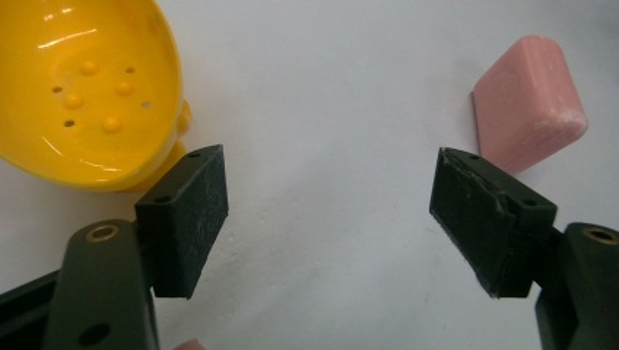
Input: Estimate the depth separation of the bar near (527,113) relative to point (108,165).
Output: Just about 5.5 cm.
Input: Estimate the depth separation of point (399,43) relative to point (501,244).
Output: Just about 17.4 cm.
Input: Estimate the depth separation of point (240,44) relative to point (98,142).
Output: Just about 9.0 cm.
